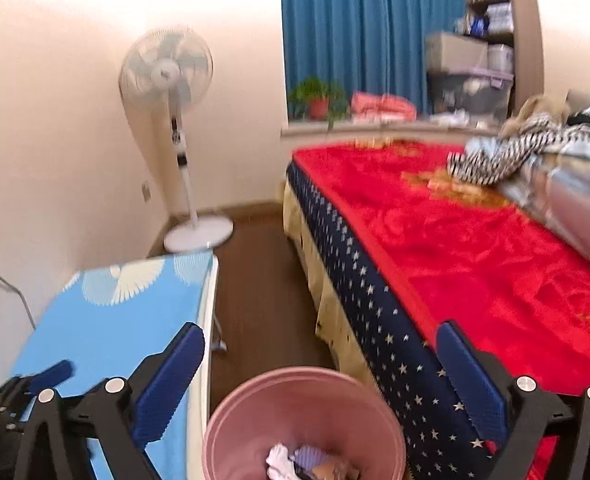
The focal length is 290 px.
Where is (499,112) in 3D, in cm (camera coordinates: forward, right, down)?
(168.3, 159.1, -103.3)

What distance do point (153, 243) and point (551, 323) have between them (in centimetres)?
154.2

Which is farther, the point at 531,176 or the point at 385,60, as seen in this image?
the point at 385,60

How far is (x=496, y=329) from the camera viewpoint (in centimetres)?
22.9

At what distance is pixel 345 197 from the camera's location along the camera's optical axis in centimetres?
60.6

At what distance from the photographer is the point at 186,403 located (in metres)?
0.326

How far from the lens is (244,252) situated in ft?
4.577

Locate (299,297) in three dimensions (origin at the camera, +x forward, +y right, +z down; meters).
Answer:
(1.087, 0.017, 0.218)

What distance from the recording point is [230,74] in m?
1.360

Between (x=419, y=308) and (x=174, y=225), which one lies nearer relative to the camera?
(x=419, y=308)

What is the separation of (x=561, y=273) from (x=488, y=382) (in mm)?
393

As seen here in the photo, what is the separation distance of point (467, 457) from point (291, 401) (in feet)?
0.939

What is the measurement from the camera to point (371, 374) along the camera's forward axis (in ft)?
1.169

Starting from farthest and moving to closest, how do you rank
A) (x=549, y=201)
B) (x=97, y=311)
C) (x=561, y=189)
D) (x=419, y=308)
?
(x=97, y=311) → (x=549, y=201) → (x=561, y=189) → (x=419, y=308)

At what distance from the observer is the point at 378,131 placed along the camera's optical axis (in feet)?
5.311

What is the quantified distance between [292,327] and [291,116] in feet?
4.347

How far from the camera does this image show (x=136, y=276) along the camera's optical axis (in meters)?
0.631
